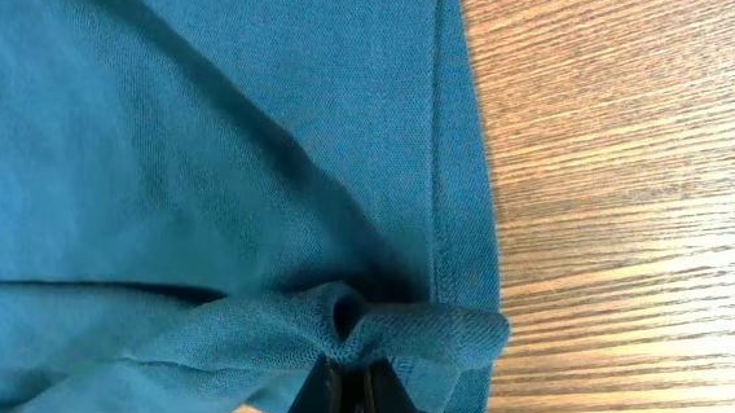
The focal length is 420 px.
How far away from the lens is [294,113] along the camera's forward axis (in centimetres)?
15.8

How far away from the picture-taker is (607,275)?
150 mm

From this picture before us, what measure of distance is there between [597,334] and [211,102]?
172mm

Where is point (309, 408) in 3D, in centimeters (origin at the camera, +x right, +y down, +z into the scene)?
(-0.9, 3.1, 6.4)

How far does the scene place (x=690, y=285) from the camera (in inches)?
5.66

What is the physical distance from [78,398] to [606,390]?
272 millimetres

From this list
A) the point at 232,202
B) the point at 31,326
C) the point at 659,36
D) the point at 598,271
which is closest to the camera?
the point at 659,36

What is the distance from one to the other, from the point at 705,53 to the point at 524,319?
0.104 metres

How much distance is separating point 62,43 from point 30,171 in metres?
0.069

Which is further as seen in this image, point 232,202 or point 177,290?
point 177,290

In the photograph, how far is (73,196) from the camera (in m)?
0.196

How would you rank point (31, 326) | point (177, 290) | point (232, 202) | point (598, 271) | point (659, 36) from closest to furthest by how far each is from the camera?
point (659, 36) < point (598, 271) < point (232, 202) < point (177, 290) < point (31, 326)

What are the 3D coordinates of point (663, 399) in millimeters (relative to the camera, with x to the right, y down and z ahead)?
(111, 72, 156)

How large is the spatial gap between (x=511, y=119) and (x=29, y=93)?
0.678ft

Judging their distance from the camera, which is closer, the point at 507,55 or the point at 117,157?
the point at 507,55

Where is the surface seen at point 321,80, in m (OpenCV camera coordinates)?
(-0.017, -0.045, 0.152)

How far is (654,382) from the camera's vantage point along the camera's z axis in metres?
0.156

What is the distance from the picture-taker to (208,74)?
16.3 cm

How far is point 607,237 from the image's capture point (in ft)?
0.482

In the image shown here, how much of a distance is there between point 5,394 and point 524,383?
311 millimetres

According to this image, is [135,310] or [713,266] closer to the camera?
[713,266]

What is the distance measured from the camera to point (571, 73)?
13.7cm

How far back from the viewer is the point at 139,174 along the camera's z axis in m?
0.181
